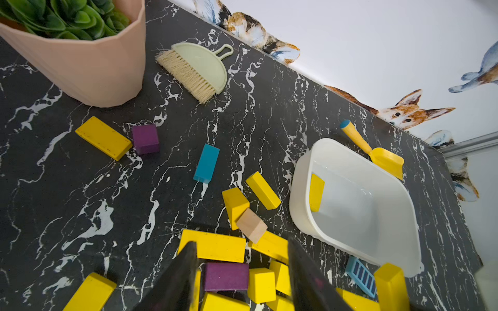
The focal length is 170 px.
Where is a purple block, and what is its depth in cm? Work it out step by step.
Pixel: (226, 276)
Edge pixels: (204, 277), (248, 277)
Apparent span = 248 - 204 = 44 px
Physical span ≈ 5.8 cm
Depth = focal length * physical span / apparent span = 170 * 5.8 / 44 = 22.4 cm
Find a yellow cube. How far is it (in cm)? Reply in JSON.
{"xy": [261, 284], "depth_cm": 22.5}
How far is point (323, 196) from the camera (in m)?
0.342
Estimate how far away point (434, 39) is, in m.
0.369
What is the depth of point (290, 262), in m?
0.091
